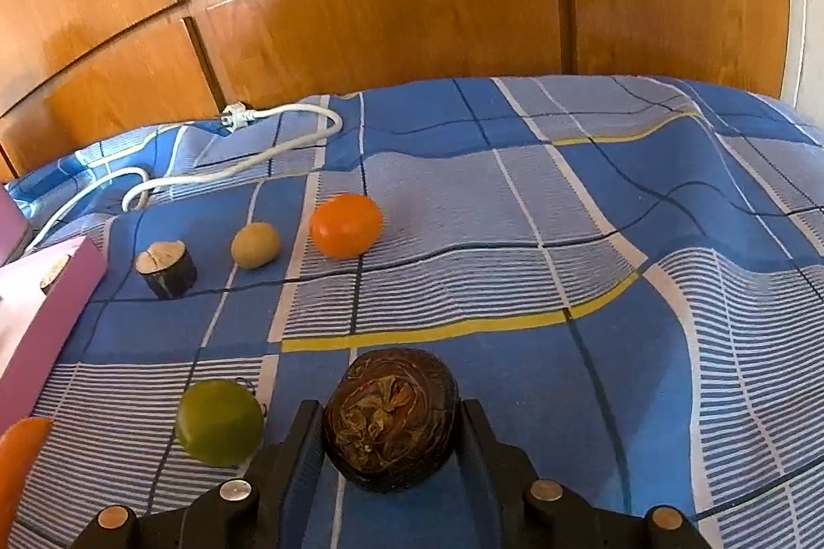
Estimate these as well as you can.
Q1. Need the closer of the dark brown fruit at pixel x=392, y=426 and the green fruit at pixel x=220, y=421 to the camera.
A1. the dark brown fruit

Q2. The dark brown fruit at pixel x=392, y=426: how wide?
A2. about 3.6 centimetres

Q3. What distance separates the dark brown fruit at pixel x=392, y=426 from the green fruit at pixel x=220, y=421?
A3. about 6.7 centimetres

